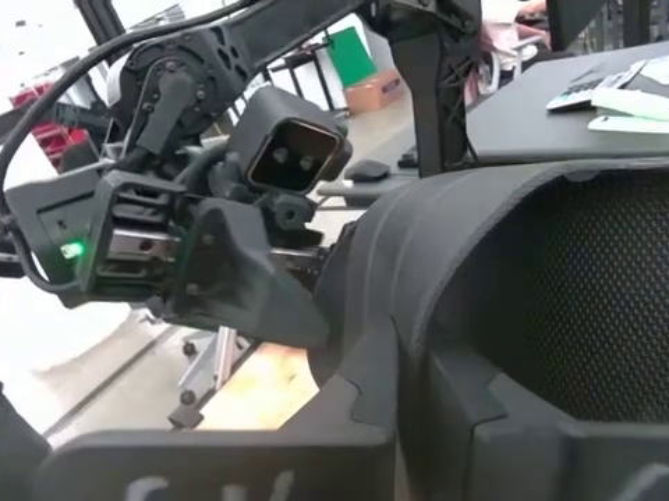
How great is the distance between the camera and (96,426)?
2.14 metres

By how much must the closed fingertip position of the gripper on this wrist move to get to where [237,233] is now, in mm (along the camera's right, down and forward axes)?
(-60, -27, 94)

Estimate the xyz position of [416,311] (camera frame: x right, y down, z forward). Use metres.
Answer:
(0.017, 0.013, 0.093)

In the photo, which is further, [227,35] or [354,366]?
[227,35]

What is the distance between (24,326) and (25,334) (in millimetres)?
47

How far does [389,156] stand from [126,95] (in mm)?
948

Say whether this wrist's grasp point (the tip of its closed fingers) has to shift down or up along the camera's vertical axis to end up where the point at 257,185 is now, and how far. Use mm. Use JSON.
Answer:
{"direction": "up", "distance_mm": 55}

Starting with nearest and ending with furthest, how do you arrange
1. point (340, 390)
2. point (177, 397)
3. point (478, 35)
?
point (340, 390), point (478, 35), point (177, 397)

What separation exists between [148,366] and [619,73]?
245.2 cm

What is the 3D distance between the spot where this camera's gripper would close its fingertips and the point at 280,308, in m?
0.09

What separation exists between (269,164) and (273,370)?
1.623 ft

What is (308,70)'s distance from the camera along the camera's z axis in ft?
19.49

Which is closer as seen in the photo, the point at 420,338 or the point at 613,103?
the point at 420,338

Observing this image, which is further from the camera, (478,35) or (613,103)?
(613,103)

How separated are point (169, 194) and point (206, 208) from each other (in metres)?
0.02

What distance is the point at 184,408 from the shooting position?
672mm

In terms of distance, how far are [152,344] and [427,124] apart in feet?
8.51

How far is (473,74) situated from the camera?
421mm

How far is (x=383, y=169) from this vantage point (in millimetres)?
1071

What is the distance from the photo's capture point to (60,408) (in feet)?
7.82

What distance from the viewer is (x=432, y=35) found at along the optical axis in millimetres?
391

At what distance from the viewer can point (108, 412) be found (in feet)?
7.25

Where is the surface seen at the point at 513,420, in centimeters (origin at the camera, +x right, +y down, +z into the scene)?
(2.3, 2.2, 5.7)

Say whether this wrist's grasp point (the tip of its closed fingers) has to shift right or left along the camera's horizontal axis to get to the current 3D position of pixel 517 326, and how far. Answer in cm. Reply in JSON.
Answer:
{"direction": "right", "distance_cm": 4.9}

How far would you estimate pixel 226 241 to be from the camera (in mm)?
203

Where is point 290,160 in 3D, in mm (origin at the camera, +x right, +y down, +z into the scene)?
(-24, -50, 252)

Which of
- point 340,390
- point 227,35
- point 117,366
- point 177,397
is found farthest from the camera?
point 117,366
